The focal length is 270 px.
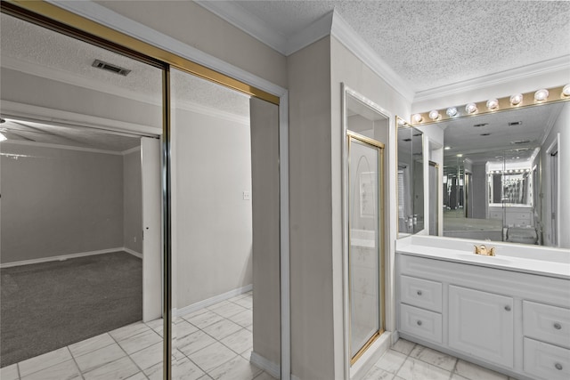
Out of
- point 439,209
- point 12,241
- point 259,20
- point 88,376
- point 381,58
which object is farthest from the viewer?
point 439,209

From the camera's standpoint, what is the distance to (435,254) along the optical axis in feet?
8.09

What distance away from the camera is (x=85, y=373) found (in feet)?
4.15

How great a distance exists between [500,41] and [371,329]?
248cm

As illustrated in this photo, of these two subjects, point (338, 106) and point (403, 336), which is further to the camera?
point (403, 336)

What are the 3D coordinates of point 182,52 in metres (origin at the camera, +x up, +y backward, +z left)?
(0.71, -1.39, 0.53)

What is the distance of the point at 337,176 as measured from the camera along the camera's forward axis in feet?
5.84

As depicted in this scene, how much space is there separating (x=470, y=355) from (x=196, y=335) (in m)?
2.17

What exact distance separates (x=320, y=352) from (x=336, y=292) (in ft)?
1.39

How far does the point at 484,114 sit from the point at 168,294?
305 centimetres

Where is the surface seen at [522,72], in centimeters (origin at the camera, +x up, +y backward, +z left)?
(103, -234, -207)

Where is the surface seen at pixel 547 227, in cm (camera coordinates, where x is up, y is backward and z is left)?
(-32, -226, -221)

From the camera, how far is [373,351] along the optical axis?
86.3 inches

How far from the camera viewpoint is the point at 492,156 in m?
2.50

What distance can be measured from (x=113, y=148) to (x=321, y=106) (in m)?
1.24

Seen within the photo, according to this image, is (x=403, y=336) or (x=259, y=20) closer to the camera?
(x=259, y=20)

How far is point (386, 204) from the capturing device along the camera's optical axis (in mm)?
2521

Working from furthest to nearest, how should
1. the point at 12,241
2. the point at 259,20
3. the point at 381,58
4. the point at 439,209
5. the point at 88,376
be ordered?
1. the point at 439,209
2. the point at 381,58
3. the point at 259,20
4. the point at 88,376
5. the point at 12,241

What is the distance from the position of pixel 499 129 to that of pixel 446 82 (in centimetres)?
66

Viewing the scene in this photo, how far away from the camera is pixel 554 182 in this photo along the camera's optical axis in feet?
7.20

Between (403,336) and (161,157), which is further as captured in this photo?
(403,336)

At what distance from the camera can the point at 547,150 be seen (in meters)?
2.25

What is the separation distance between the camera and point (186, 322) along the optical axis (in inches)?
57.7
